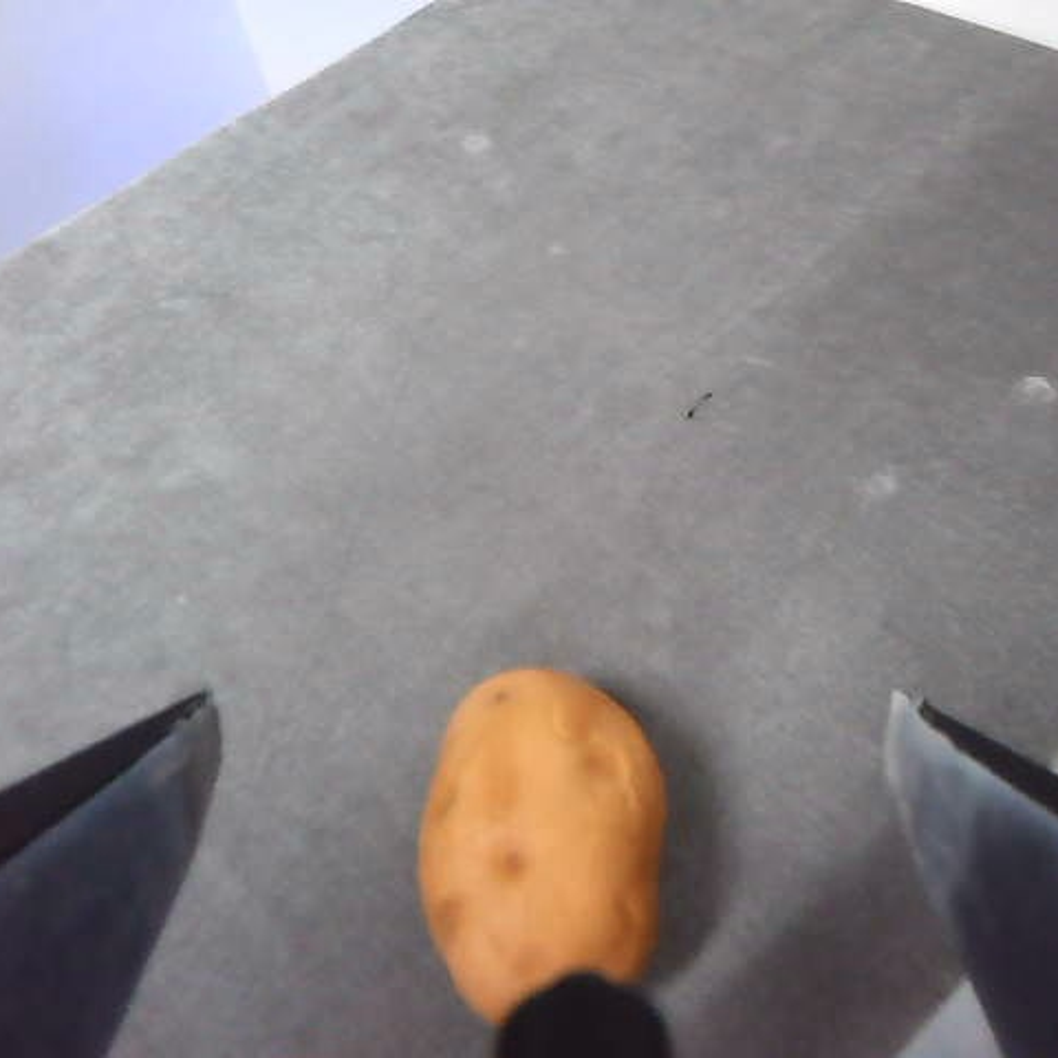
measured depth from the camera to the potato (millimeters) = 235
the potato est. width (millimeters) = 62
